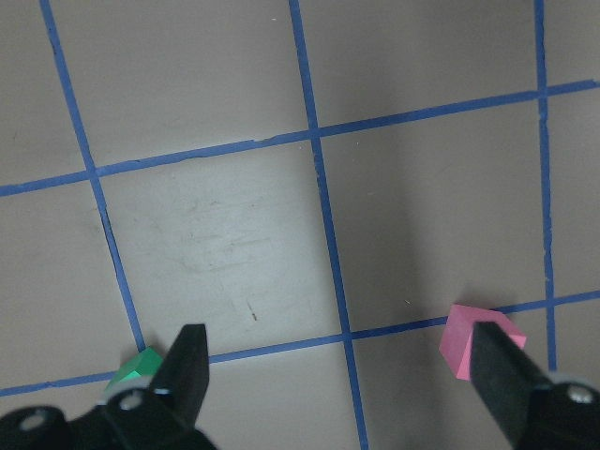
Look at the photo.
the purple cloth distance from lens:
Not in this picture
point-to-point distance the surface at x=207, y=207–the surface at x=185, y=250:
6 cm
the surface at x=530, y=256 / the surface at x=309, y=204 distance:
26 cm
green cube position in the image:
x=136, y=367
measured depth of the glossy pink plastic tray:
No glossy pink plastic tray in this image
